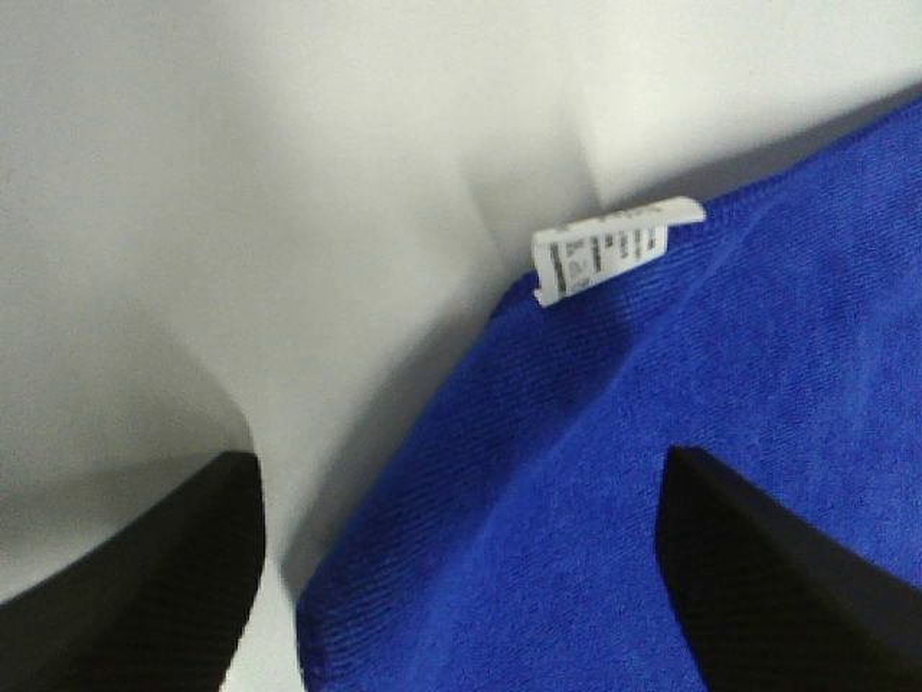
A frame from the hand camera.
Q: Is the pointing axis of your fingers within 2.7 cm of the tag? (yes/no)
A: no
